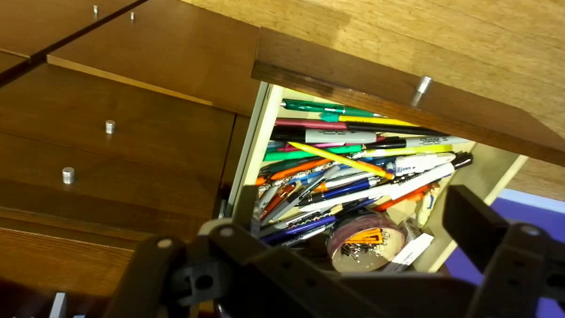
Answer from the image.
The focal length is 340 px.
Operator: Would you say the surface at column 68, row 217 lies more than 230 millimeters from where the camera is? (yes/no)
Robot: yes
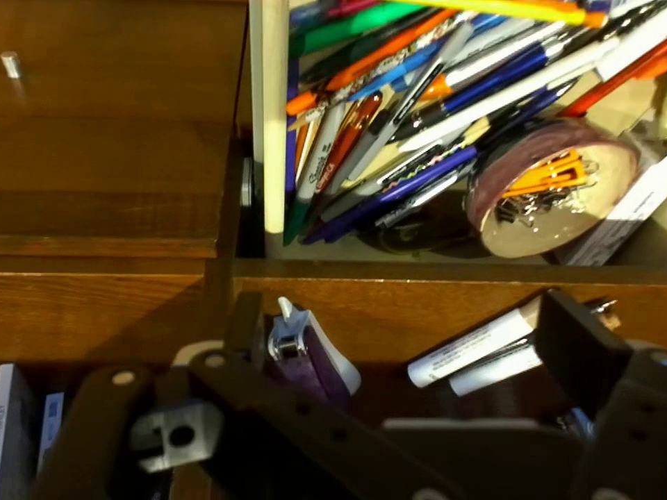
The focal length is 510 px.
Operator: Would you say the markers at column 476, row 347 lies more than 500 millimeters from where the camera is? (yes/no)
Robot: no
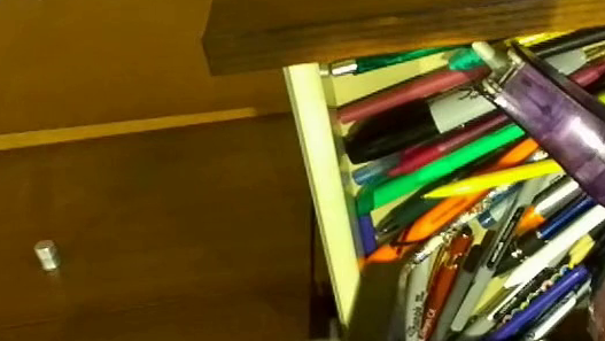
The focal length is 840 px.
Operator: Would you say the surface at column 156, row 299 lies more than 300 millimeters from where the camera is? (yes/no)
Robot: yes
